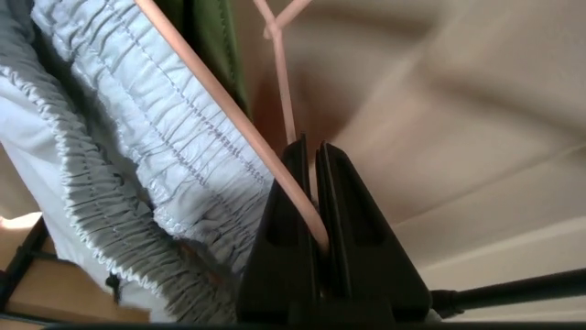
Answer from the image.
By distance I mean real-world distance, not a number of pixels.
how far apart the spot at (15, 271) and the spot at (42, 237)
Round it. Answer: Roughly 10 cm
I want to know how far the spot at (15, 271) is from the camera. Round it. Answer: Roughly 84 cm
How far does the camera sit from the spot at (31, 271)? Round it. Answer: Roughly 86 cm
